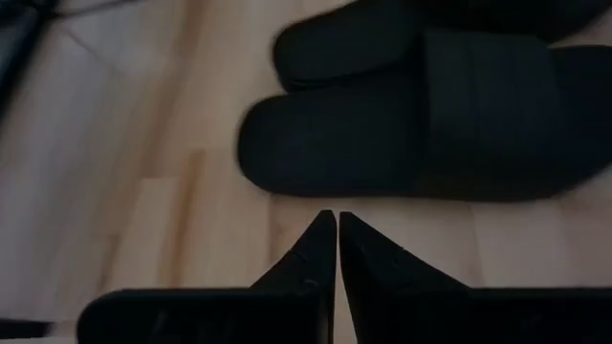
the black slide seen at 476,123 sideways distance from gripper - Right by 0.082 meters
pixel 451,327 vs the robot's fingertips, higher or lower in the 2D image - Lower
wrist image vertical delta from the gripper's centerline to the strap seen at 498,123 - Up by 0.024 meters
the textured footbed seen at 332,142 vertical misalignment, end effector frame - Up by 0.001 meters
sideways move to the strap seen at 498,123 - Right by 0.094 meters
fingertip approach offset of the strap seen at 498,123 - 0.071 meters
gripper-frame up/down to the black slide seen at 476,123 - Up by 0.024 meters
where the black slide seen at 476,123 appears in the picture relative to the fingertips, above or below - Above
